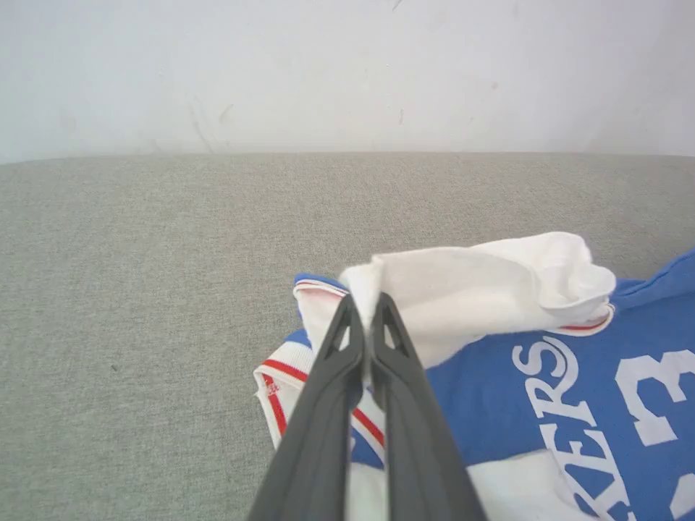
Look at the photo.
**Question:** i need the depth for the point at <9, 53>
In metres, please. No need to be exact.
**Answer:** 0.38 m

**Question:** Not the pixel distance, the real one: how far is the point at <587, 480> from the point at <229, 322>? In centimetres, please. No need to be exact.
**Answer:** 22 cm

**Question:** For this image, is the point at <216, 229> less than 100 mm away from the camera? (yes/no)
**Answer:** no

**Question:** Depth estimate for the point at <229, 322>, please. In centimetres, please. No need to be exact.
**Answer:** 23 cm

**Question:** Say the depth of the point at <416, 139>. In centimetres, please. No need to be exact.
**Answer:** 52 cm

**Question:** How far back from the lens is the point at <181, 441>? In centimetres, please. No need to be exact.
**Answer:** 19 cm

